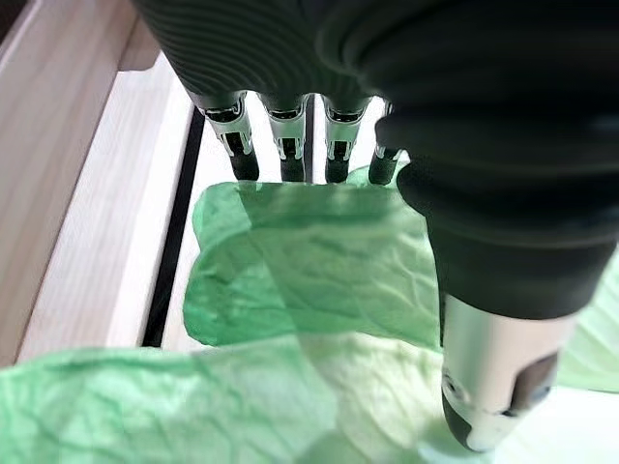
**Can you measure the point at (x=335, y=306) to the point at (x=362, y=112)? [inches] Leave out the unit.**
3.3

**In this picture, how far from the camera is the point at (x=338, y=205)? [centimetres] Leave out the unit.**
14.6

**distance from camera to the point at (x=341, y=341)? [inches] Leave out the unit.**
5.2

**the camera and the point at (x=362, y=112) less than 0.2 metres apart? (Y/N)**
Y

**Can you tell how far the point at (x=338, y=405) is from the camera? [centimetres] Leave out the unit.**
12.4

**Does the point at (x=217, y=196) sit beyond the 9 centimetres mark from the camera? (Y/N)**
Y

